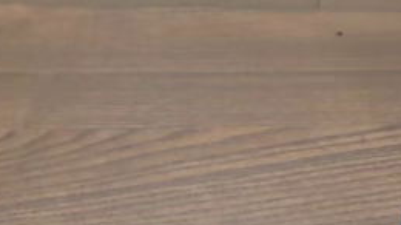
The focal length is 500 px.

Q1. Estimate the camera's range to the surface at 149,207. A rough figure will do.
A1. 0.34 m

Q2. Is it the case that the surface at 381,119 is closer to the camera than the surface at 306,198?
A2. no

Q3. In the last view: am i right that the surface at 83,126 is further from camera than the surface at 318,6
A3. no

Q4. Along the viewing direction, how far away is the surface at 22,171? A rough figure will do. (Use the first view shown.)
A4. 0.35 m

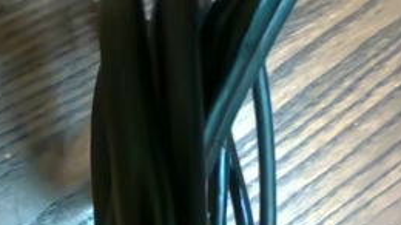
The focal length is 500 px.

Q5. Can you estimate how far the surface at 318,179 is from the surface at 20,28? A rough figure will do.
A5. 0.11 m

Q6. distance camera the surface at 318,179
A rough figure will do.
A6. 0.18 m

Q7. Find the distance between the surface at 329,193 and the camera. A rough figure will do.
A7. 0.18 m

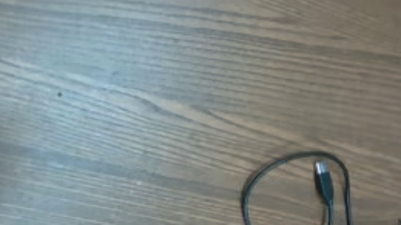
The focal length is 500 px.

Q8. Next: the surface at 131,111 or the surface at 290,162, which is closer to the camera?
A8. the surface at 131,111

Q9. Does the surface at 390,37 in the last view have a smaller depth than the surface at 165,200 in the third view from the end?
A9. no

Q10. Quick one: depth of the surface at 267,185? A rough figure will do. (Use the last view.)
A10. 0.54 m

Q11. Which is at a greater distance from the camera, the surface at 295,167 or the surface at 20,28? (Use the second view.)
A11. the surface at 295,167

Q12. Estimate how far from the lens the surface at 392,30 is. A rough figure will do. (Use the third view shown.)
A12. 0.62 m

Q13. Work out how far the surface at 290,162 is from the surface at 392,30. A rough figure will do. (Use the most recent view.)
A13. 0.21 m

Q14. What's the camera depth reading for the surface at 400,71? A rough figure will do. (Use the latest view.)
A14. 0.62 m

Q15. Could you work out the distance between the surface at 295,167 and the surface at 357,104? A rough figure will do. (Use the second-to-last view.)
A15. 0.03 m

